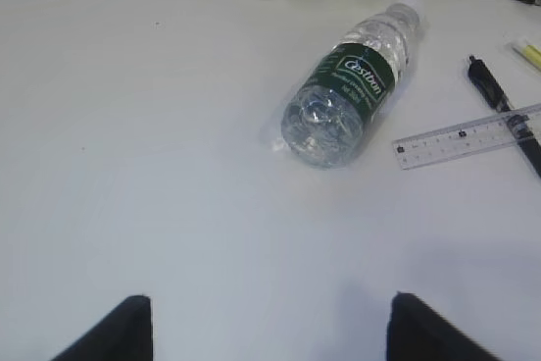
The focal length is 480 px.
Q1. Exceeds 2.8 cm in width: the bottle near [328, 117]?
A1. Yes

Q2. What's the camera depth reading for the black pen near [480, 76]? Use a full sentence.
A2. The black pen near [480, 76] appears at a camera distance of 42.0 cm.

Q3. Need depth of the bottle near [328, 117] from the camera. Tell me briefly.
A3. The depth at the bottle near [328, 117] is 35.5 cm.

